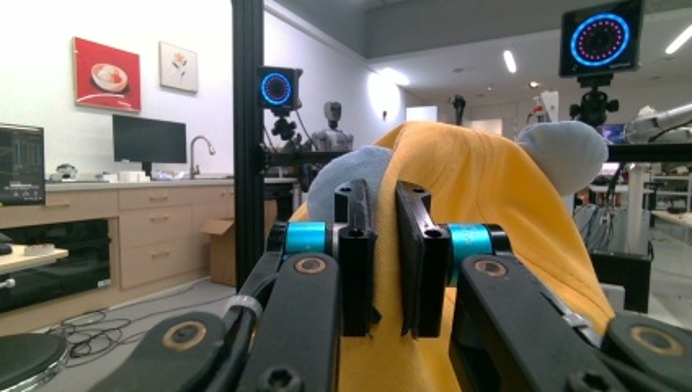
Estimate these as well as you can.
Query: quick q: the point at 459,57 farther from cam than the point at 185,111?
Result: Yes.
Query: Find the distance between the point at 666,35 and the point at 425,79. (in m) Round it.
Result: Between the point at 666,35 and the point at 425,79, the distance is 3.4 m.
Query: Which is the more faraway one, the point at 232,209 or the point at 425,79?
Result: Out of the point at 232,209 and the point at 425,79, the one further from the camera is the point at 425,79.
